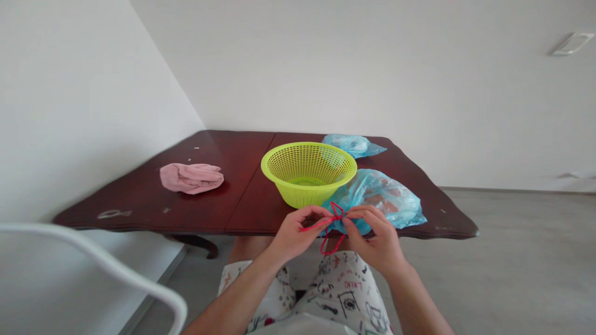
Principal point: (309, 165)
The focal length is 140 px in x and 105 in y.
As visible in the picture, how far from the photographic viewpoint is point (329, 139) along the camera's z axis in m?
0.705

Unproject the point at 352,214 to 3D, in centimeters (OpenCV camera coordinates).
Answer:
(8.6, 13.2, 29.2)

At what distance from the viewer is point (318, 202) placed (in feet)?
1.338

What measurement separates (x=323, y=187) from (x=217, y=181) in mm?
435

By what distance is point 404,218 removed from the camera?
38.0cm

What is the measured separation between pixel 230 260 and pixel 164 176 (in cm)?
46.9

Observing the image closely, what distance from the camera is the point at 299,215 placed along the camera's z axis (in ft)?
0.967

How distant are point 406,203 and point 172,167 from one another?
2.479 ft

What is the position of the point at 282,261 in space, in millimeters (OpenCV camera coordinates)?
(-50, 230, 259)

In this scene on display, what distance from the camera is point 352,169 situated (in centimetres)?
38.3

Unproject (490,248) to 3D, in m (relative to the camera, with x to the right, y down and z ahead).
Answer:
(1.406, 0.864, 1.125)

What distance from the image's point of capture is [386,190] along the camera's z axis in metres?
0.408

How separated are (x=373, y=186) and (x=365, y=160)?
1.578 ft

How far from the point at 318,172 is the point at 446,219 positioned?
522 millimetres

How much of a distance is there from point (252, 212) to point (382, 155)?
77.4 centimetres

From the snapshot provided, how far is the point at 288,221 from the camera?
0.293 metres

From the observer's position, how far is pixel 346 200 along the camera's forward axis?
0.355 m

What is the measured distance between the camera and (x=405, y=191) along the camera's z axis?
0.406 meters
